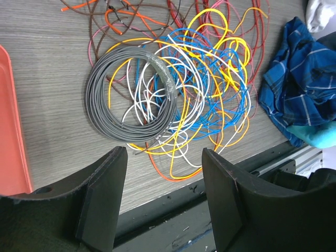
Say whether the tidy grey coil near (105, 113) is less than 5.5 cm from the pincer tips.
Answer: No.
